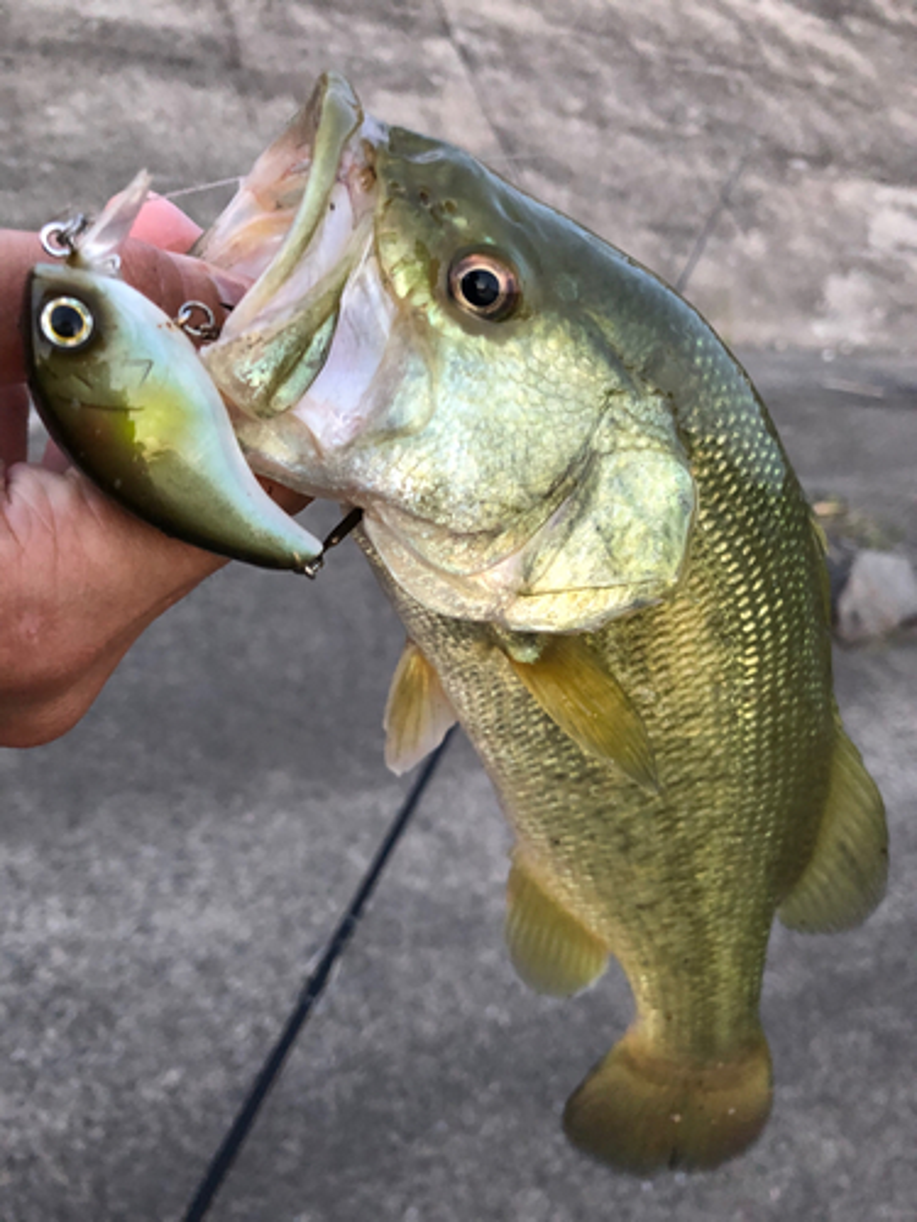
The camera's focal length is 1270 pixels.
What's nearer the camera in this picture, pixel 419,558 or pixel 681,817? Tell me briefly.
Closer: pixel 419,558

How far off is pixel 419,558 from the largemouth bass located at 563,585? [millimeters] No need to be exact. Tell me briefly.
approx 33 mm

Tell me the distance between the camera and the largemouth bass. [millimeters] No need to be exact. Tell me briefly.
Around 280 mm.

